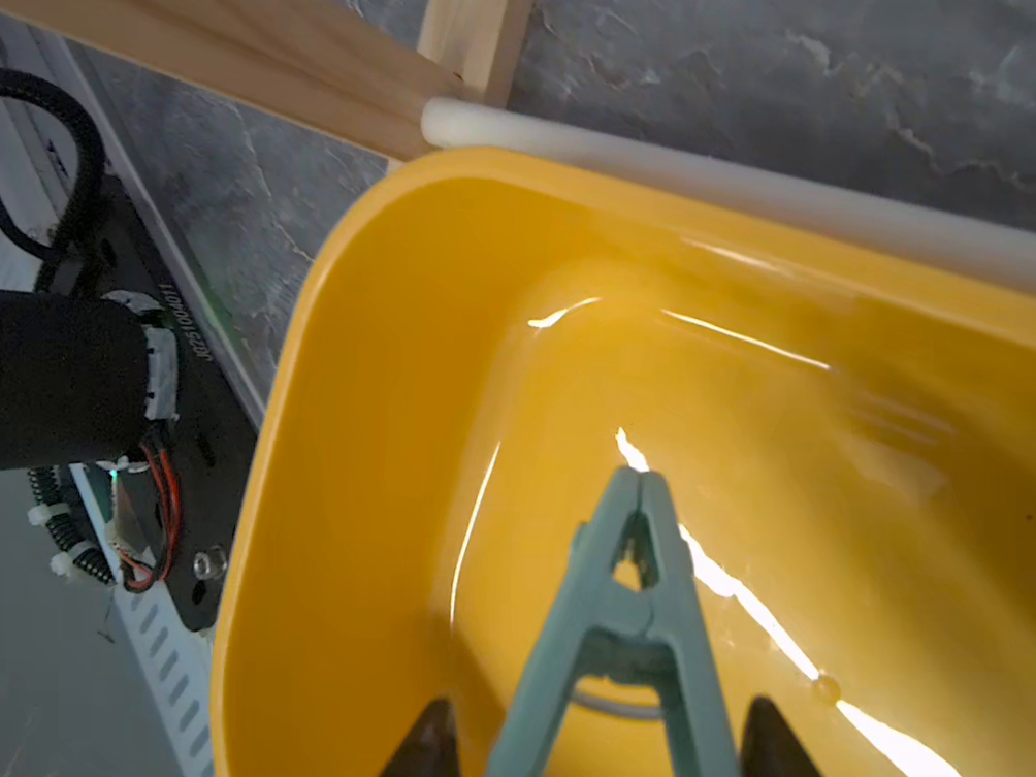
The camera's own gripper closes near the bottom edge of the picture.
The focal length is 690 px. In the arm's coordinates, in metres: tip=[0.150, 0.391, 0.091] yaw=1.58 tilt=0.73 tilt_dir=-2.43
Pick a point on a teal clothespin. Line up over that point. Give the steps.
Teal clothespin: at (624, 635)
Going straight down, the gripper lands at: (597, 744)
Error right in the image: about 0.008 m
Error up in the image: about 0.017 m
Image right, in the arm's axes = (cos(yaw), sin(yaw)) = (cos(1.58), sin(1.58)) = (-0.009, 1.000)
Image up, in the arm's axes = (-sin(yaw), cos(yaw)) = (-1.000, -0.009)
Move = error right * image right + error up * image up = 0.008 * (-0.009, 1.000) + 0.017 * (-1.000, -0.009) = (-0.017, 0.008) m
Goal = tip + move = (0.150, 0.391) + (-0.017, 0.008) = (0.133, 0.399) m
Length of the move = sqrt((-0.017)^2 + 0.008^2) = 0.019 m
Lined up already (within 0.02 m)? 0.019 < 0.02, so yes
